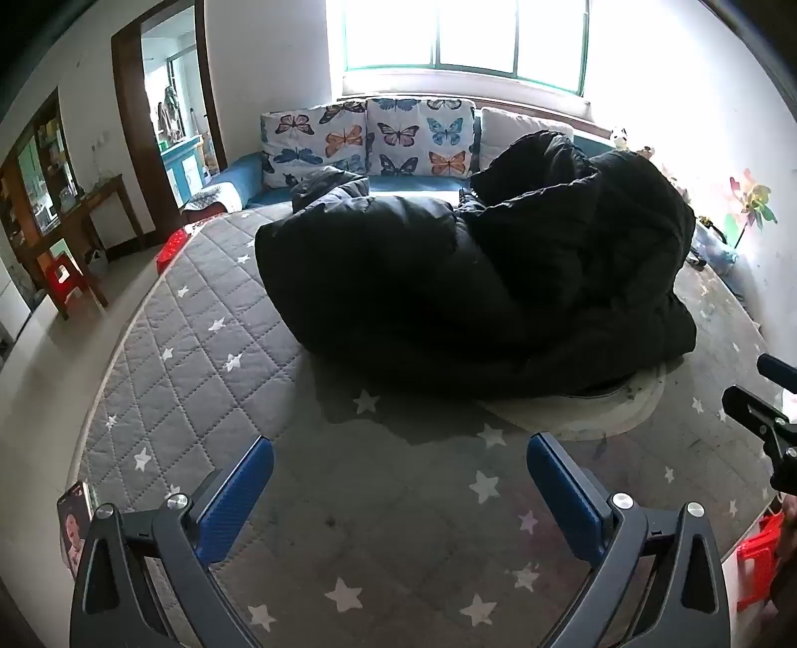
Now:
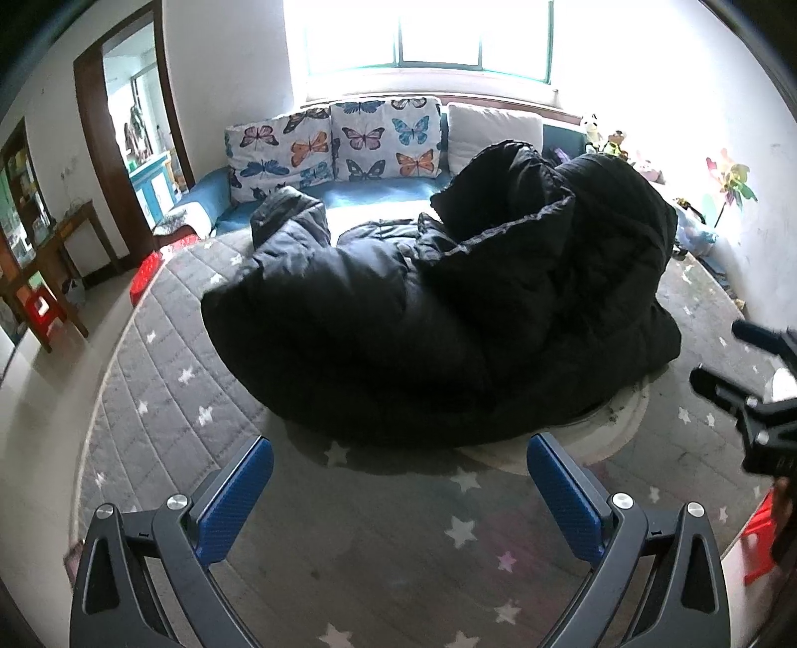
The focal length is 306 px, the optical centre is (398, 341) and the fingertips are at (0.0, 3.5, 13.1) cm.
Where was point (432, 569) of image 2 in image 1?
[452, 526]
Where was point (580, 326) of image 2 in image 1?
[605, 300]
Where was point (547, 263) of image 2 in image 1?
[578, 228]
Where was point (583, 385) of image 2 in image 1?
[609, 356]
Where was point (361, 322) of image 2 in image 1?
[415, 254]
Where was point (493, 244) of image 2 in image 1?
[531, 204]
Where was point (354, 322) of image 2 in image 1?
[409, 254]
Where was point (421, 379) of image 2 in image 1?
[462, 321]
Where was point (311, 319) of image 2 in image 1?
[368, 249]
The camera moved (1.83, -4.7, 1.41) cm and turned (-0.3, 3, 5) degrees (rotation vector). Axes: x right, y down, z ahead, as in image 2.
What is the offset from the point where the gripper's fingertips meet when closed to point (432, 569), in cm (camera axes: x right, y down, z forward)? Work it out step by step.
In image 1: (452, 526)
Lens distortion: too large to triangulate
Depth by eye: about 20.1 cm
Right of the camera: about 2.8 cm
Down from the camera: about 19.0 cm
Offset = (right, down, depth) - fingertips = (2.8, 19.0, 20.1) - (0.0, 3.5, 13.1) = (2.8, 15.5, 7.0) cm
Between the fingers? no
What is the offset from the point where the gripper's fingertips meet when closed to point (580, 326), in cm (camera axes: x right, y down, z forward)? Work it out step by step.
In image 1: (605, 300)
Lens distortion: too large to triangulate
Depth by eye: about 24.1 cm
Right of the camera: about 16.4 cm
Down from the camera: about -1.4 cm
Offset = (right, down, depth) - fingertips = (16.4, -1.4, 24.1) - (0.0, 3.5, 13.1) = (16.4, -4.9, 11.0) cm
Between the fingers? no
